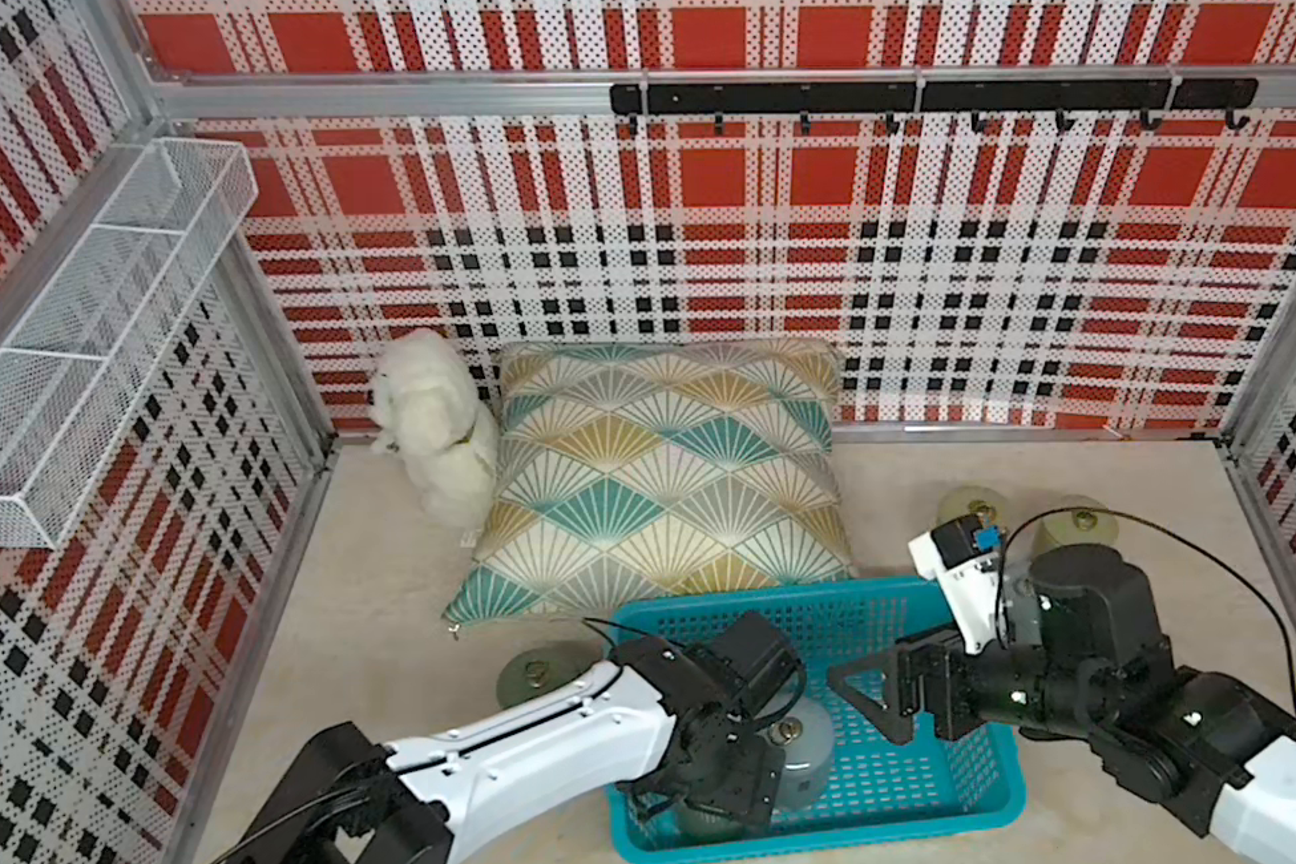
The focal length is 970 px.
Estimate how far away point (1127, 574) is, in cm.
57.4
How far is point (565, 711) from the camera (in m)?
0.567
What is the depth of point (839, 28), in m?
0.890
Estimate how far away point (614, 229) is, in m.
1.068
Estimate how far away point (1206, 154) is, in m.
0.990
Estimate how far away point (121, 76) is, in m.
0.879
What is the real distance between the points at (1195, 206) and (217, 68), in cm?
98.9
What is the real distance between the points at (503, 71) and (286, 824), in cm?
72.5
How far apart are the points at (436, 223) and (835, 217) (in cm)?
43.1
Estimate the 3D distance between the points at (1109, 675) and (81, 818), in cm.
84.6
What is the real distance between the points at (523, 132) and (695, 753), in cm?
66.2
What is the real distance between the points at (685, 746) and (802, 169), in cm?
64.2
